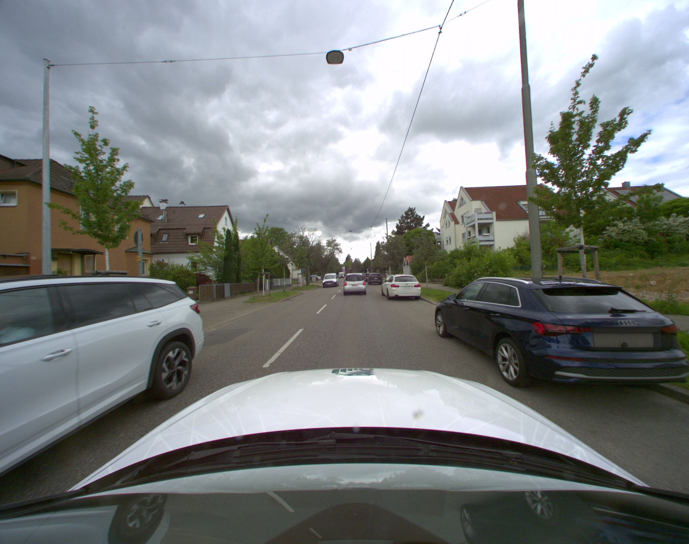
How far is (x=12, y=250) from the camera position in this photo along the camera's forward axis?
13.4m

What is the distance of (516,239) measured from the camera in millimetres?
26215

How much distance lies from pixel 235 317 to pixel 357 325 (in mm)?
5851

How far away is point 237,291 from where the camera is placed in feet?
66.3

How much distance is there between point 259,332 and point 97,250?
1809cm

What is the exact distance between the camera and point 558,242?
2472 centimetres

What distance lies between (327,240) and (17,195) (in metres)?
43.3

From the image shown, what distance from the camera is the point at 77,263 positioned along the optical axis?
16.2m

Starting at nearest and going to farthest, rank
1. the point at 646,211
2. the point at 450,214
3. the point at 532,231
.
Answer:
the point at 532,231 < the point at 646,211 < the point at 450,214

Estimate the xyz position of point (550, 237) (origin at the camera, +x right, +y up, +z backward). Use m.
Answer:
(19.64, 3.14, -25.13)

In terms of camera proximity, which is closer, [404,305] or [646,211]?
[404,305]

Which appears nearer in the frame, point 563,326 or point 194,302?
point 563,326

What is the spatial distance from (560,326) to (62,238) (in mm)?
22931

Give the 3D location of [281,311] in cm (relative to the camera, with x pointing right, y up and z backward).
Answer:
(-319, -188, -1210)

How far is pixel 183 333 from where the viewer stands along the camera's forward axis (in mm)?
3615

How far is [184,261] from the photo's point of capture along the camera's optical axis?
2672 cm

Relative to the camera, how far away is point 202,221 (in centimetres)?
2874

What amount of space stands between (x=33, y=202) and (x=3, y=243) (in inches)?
97.8

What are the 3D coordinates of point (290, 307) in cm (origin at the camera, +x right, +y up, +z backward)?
(-308, -189, -1343)

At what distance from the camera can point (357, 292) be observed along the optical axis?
17.9 metres

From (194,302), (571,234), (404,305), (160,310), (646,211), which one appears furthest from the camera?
(571,234)

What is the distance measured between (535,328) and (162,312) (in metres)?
4.70
